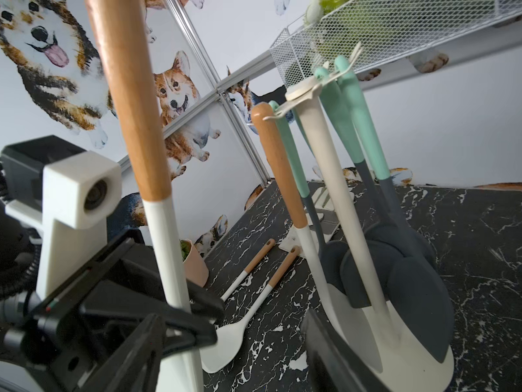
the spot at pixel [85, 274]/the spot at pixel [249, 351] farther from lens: spot at pixel [249, 351]
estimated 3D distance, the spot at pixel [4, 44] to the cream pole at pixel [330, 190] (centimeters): 80.1
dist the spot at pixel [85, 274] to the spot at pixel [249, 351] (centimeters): 44.1
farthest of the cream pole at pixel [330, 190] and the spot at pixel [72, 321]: cream pole at pixel [330, 190]
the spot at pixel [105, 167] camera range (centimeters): 10.3
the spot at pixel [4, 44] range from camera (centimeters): 45.9
